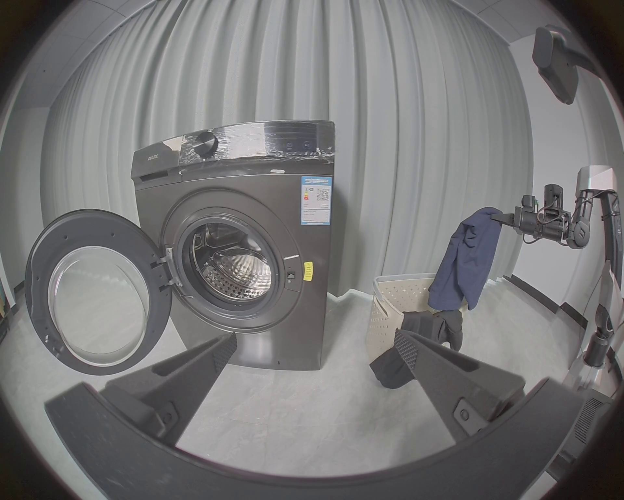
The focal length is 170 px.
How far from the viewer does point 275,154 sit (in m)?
0.328

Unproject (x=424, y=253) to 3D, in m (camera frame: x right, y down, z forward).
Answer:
(0.779, 0.031, 1.036)

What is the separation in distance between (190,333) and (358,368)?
0.713 meters

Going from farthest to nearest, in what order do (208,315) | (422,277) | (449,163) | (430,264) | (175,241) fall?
(430,264) → (449,163) → (422,277) → (208,315) → (175,241)

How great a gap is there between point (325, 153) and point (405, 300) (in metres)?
0.733

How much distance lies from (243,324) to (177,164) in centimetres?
50.9

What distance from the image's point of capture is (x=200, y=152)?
0.310 meters

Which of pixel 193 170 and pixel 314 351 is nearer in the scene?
pixel 193 170

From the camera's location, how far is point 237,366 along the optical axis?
1.982 feet

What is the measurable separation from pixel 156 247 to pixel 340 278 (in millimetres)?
939

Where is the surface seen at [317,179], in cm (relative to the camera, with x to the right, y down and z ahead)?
(1.1, -15.5, 35.7)

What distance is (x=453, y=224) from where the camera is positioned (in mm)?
965

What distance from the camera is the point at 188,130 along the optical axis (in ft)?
2.322

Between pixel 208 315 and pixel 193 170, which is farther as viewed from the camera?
pixel 208 315

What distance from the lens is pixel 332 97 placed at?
74.0 cm

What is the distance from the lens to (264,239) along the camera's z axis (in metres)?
0.415

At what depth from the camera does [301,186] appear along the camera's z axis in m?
0.362

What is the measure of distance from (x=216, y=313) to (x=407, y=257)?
1091 mm

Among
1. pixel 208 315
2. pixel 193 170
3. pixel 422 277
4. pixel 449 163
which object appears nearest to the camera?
pixel 193 170

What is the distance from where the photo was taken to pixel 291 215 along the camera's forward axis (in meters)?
0.386

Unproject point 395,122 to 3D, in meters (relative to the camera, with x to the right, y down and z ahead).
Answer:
(0.459, -0.695, 0.727)

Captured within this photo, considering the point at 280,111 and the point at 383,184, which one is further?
the point at 383,184

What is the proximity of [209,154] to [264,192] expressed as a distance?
162mm
